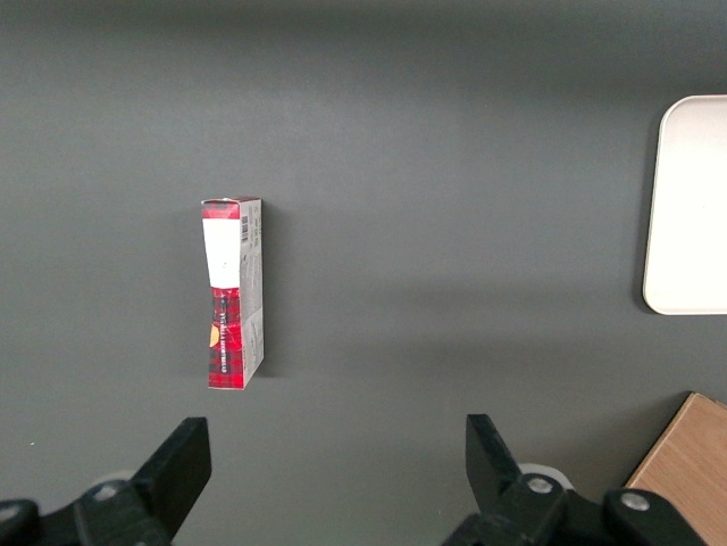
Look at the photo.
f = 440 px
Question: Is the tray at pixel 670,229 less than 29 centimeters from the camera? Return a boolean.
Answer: False

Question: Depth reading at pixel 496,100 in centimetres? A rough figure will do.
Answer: Roughly 51 centimeters.

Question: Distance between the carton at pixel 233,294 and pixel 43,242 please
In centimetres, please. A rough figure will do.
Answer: Roughly 28 centimeters.

